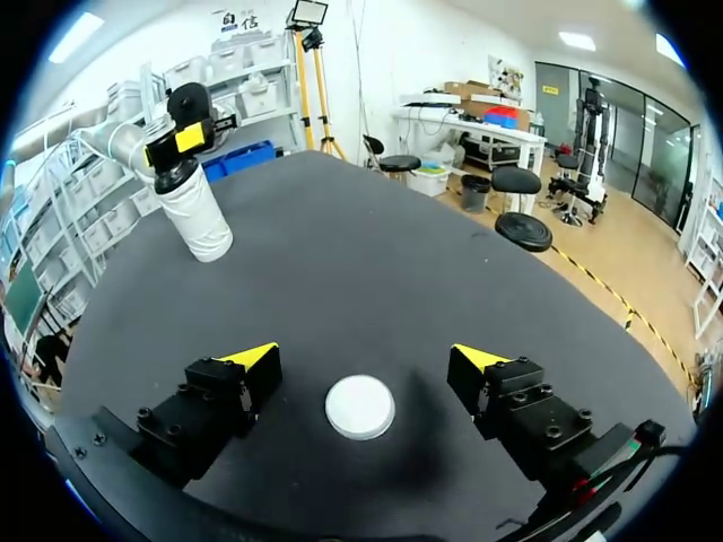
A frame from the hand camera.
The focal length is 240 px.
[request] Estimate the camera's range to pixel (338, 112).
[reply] approx. 2062 mm
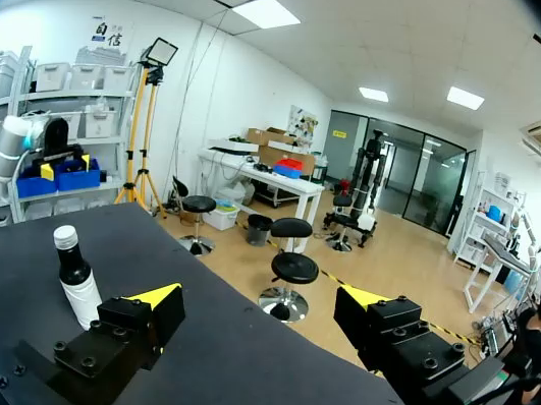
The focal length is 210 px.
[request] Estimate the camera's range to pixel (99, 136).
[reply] approx. 1304 mm
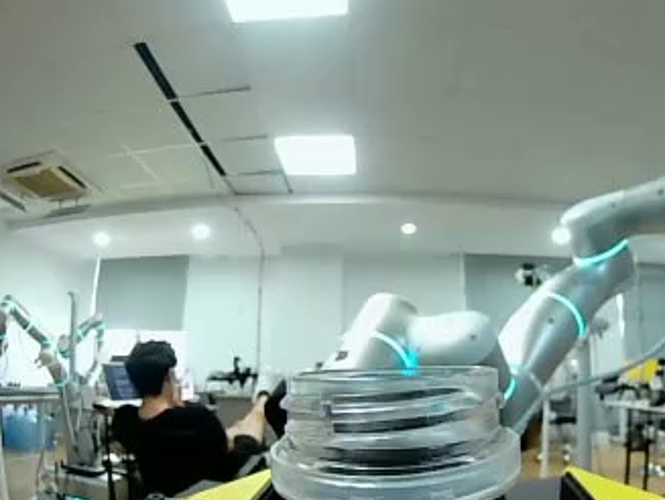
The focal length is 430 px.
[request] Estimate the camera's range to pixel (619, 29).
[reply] approx. 1505 mm
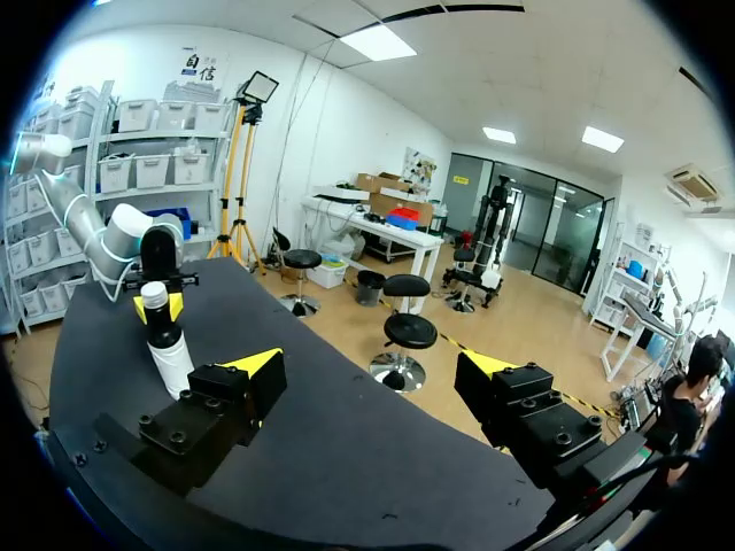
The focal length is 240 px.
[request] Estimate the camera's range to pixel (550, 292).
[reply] approx. 3602 mm
